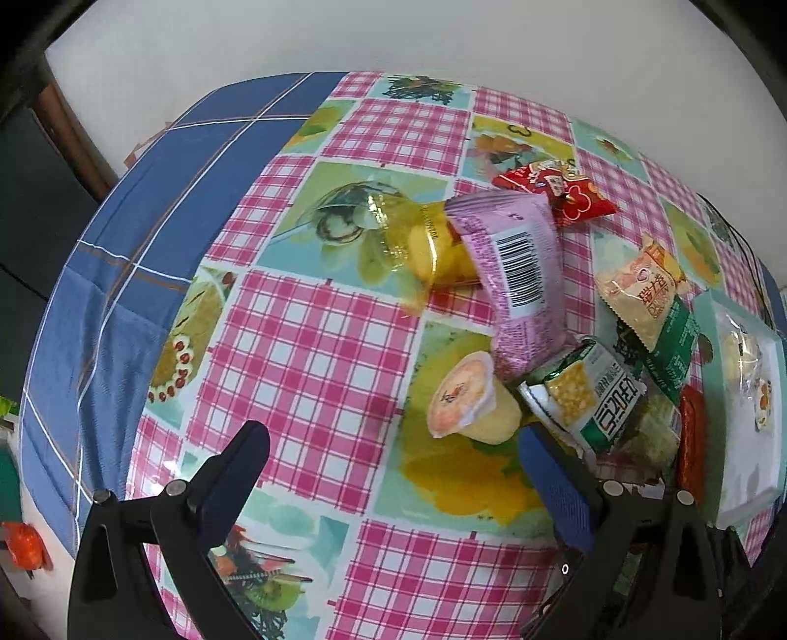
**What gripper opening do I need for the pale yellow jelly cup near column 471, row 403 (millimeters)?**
42

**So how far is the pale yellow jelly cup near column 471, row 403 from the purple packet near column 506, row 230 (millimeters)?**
77

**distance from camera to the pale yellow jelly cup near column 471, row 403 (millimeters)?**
127

